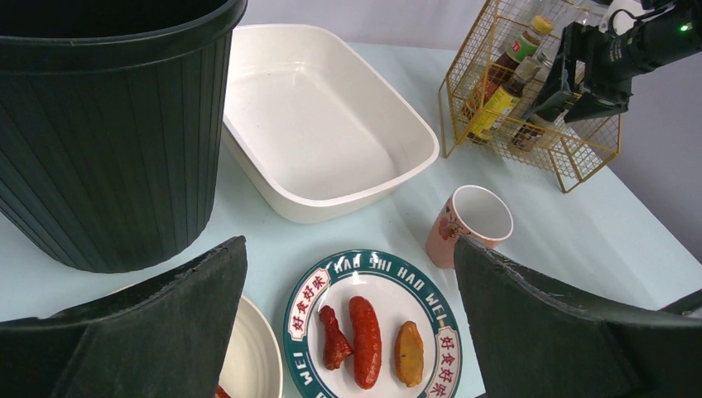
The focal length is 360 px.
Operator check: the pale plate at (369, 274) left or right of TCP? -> Right.
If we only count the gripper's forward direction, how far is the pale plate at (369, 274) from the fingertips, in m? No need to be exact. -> ~0.13 meters.
